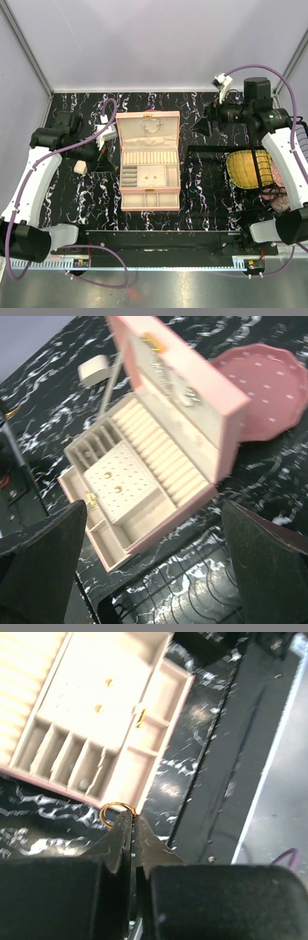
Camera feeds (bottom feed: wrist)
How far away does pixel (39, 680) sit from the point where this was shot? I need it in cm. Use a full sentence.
The camera is separated from pixel (39, 680) by 26.2 centimeters.
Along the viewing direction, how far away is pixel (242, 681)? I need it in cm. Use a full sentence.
Pixel (242, 681) appears at a camera distance of 44.3 centimeters.
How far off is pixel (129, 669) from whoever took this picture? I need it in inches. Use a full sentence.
The camera sees pixel (129, 669) at a depth of 11.4 inches.
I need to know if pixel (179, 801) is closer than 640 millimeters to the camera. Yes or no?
yes
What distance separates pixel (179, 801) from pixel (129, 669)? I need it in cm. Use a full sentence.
distance from pixel (179, 801) to pixel (129, 669) is roughly 20.8 centimeters
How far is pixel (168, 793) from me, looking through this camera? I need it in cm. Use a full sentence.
The z-distance from the camera to pixel (168, 793) is 39.5 centimeters.
